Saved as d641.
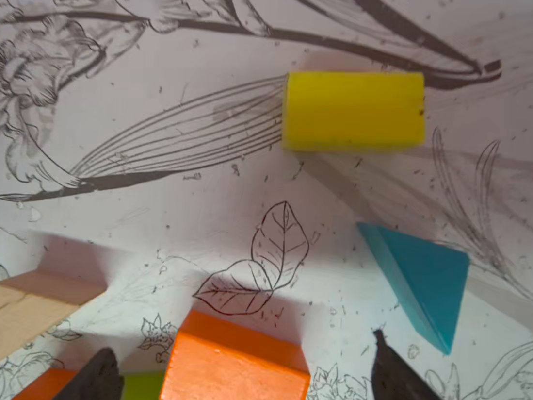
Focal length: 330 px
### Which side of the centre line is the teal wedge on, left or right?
Right

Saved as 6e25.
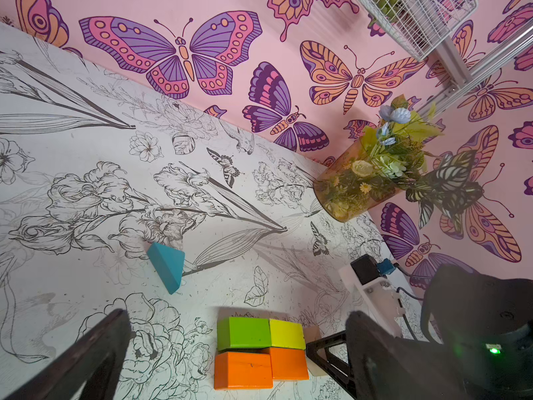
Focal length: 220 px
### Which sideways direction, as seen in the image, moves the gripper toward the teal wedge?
Left

